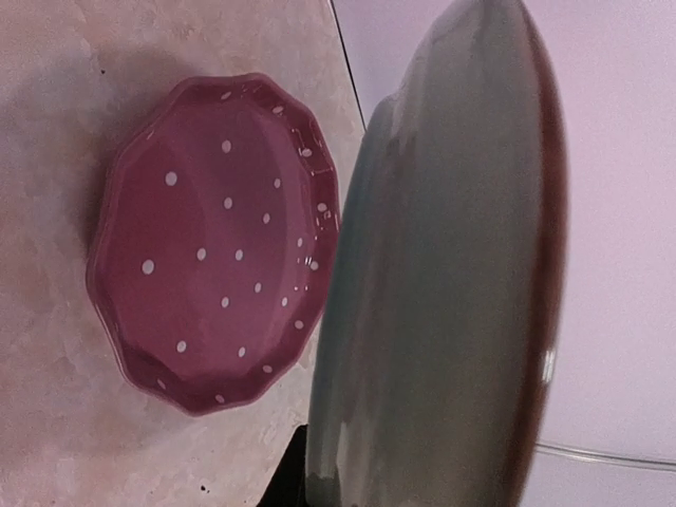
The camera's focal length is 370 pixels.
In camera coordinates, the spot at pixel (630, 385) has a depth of 49.2 cm.
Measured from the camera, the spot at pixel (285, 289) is 25.9 cm away.
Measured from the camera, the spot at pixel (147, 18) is 14.0 cm away.
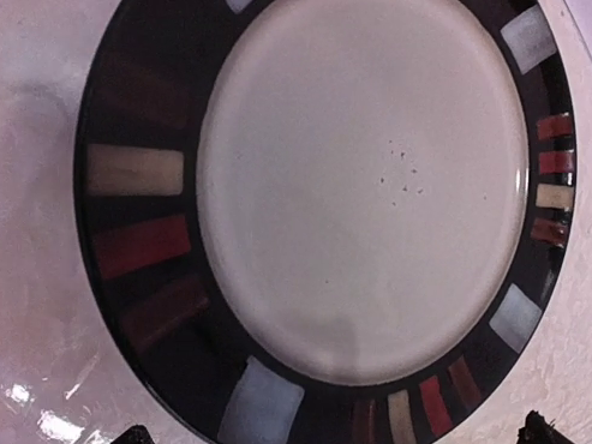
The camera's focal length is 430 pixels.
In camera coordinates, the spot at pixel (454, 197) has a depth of 18.2 cm.
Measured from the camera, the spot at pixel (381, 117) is 16.2 cm away.
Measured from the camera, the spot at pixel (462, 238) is 18.7 cm away.
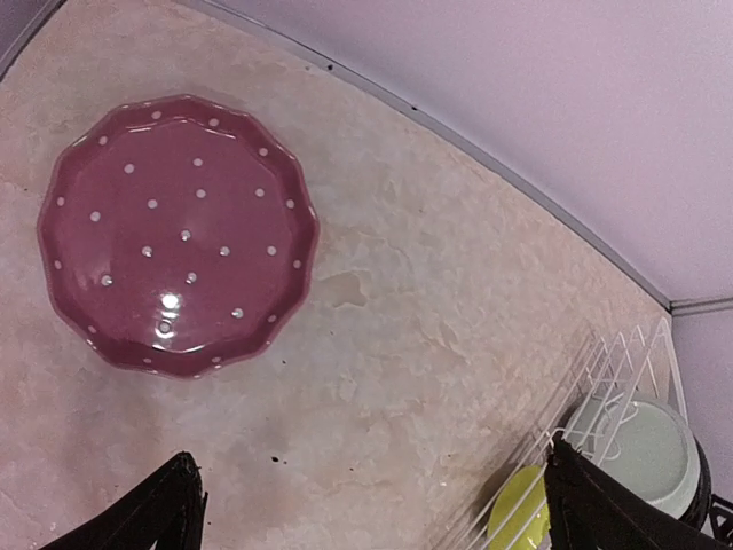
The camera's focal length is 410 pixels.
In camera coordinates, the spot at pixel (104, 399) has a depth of 21.6 cm.
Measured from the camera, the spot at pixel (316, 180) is 32.3 cm away.
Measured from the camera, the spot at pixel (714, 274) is 57.9 cm away.
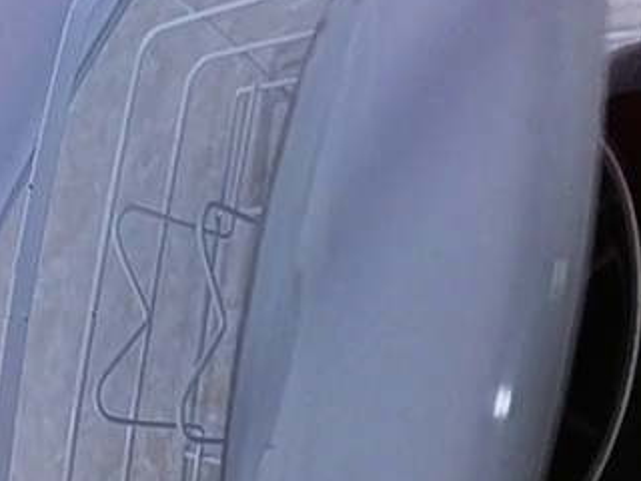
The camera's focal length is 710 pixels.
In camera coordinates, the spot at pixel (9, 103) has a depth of 46.1 cm.
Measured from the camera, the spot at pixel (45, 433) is 38.9 cm away.
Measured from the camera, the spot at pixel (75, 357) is 39.0 cm away.
